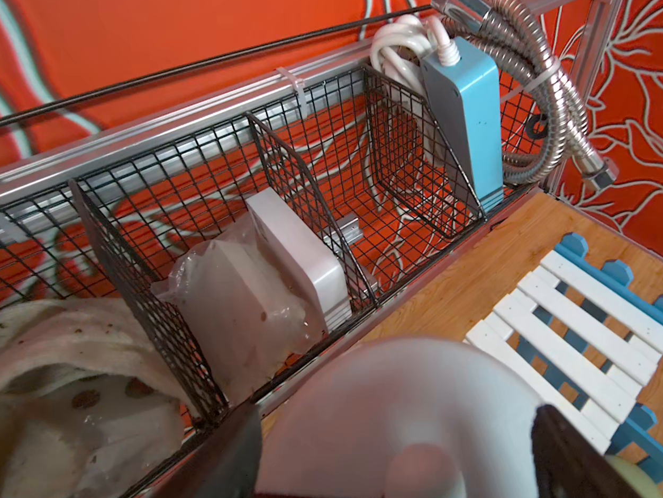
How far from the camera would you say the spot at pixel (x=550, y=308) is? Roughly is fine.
0.25 m
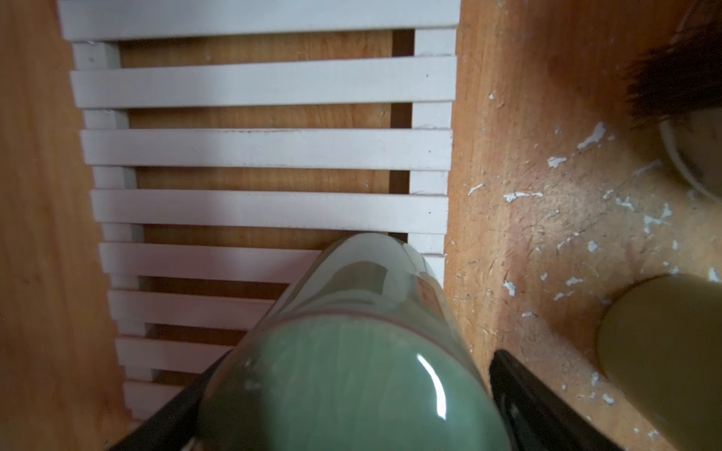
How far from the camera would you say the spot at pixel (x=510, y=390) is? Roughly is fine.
0.08 m
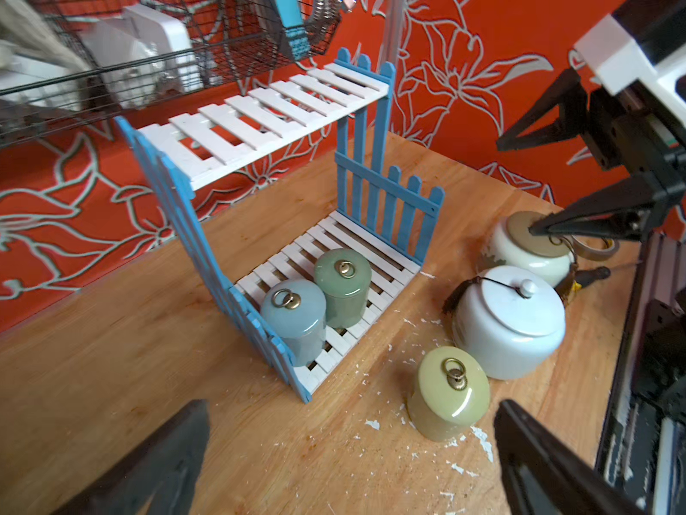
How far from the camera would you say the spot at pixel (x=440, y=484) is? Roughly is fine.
0.34 m
